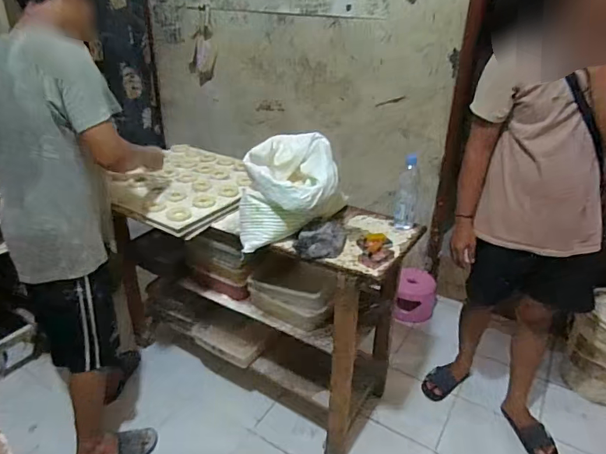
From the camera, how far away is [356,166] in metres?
2.35

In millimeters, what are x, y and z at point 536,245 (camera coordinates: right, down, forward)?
(695, 55, 1346)

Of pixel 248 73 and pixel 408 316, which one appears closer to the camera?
pixel 408 316

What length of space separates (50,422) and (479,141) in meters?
1.85

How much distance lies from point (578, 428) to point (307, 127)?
1.78 m

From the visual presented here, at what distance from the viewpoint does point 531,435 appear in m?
1.62

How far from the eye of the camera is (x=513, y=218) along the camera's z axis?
4.423 ft

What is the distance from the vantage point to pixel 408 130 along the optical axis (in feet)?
7.15

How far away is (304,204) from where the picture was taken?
49.73 inches

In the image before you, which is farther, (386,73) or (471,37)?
(386,73)

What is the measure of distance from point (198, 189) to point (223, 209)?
168 mm

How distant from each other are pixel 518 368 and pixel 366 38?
5.105 ft

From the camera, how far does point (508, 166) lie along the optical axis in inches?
52.22

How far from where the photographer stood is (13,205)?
1.18 meters

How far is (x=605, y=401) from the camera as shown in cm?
173.5

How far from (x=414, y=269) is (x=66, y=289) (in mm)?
1618

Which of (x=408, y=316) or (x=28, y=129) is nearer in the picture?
(x=28, y=129)

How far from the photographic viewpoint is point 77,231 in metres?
1.25

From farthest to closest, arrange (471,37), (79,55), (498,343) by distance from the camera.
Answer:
(471,37) → (498,343) → (79,55)

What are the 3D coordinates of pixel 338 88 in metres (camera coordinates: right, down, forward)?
(0.176, -0.701, 2.247)

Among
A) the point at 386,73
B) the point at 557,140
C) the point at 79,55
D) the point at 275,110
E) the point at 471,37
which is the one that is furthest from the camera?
the point at 275,110

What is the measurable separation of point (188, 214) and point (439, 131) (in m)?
1.31

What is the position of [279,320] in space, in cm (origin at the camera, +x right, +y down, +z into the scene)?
(-8.0, 31.2, 147.9)
